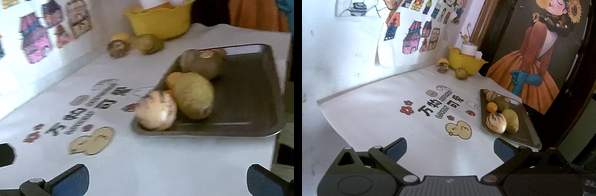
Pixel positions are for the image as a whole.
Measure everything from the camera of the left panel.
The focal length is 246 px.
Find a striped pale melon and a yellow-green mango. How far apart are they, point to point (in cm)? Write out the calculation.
Striped pale melon: at (156, 110), depth ≈ 30.9 cm
Yellow-green mango: at (194, 95), depth ≈ 31.6 cm
Difference across the image ≈ 5.3 cm
Depth difference = 31.6 - 30.9 = 0.7 cm
Distance = √(difference across the image² + depth difference²) = √(5.3² + 0.7²) = 5.3 cm
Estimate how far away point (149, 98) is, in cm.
31.7
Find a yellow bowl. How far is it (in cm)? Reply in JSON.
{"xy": [160, 18], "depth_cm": 62.1}
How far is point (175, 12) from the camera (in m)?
0.62
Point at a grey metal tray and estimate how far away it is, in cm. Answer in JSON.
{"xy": [256, 90], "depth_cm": 36.6}
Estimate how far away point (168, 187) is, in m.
0.25
